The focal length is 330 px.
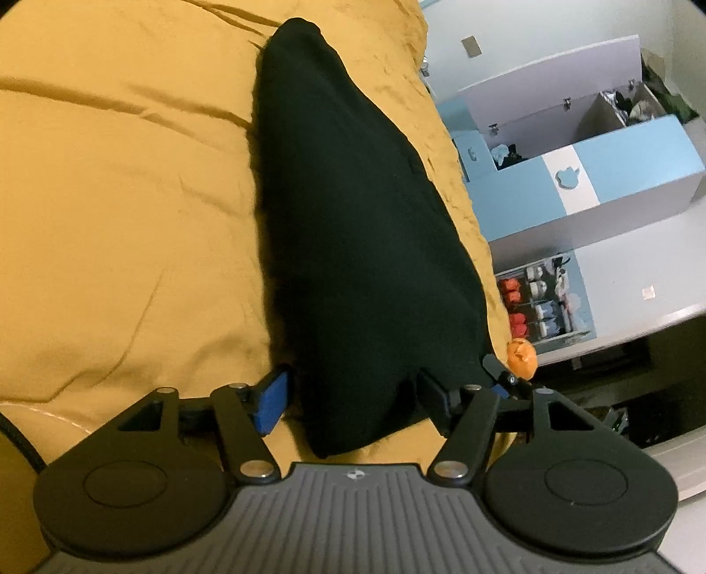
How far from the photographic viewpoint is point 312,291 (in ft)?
0.540

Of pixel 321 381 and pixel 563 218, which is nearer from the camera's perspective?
pixel 321 381

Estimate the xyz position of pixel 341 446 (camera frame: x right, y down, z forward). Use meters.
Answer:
(-0.008, 0.071, 0.146)

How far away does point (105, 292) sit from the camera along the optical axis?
10.7 cm

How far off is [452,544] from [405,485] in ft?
0.057

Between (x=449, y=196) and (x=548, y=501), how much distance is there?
643 mm

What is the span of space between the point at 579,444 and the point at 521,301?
2.033 metres

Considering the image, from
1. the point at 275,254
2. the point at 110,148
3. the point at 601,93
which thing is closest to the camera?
the point at 110,148

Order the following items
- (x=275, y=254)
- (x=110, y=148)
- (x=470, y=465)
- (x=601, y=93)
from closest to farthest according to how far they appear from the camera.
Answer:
(x=470, y=465), (x=110, y=148), (x=275, y=254), (x=601, y=93)

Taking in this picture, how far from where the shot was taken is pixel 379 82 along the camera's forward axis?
52.9 cm

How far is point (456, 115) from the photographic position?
201.5 cm

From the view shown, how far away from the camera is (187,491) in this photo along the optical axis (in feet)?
0.175

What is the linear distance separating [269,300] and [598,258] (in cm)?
239.9

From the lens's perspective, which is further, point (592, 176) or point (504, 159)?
point (504, 159)

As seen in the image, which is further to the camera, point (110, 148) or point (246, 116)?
point (246, 116)

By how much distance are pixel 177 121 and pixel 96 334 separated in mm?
128

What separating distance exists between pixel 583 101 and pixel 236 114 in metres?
2.410

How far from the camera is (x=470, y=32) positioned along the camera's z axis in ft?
5.033

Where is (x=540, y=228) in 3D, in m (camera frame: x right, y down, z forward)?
(1.018, -0.379, 1.649)

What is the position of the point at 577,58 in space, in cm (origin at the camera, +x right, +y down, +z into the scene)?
(129.3, -140.5, 125.6)

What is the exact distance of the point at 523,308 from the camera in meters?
1.853

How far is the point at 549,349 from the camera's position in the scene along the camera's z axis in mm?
1840

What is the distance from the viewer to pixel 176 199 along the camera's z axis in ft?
0.481
